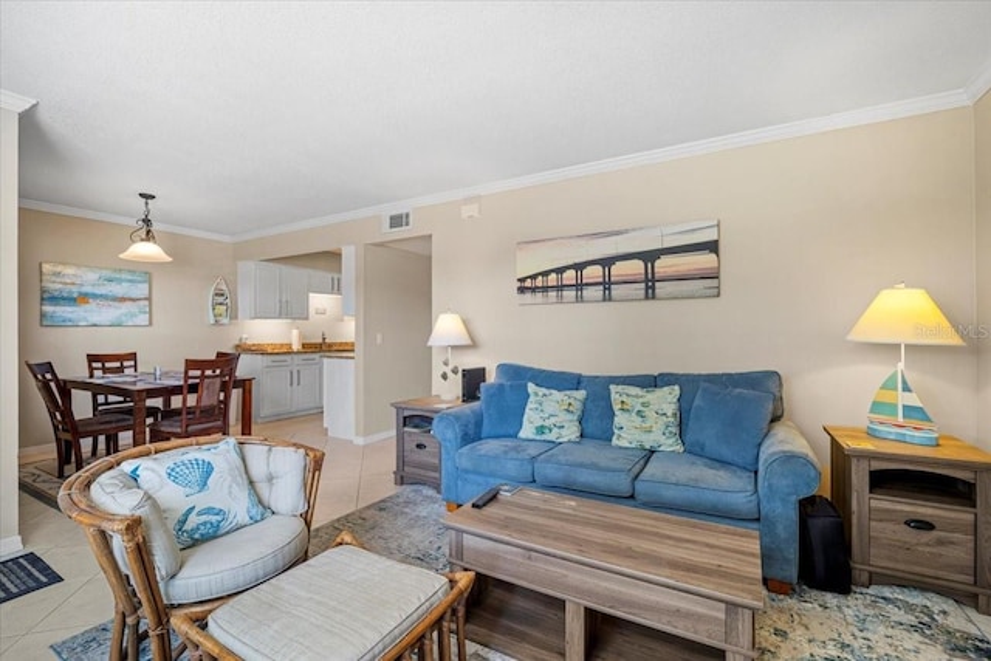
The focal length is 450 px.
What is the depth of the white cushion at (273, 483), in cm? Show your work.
Edge pixels: (275, 445), (275, 514)
Physical span ≈ 29.1 cm
Apparent span = 514 - 445 = 69 px
Depth = focal length * physical span / apparent span = 450 * 29.1 / 69 = 189.8 cm
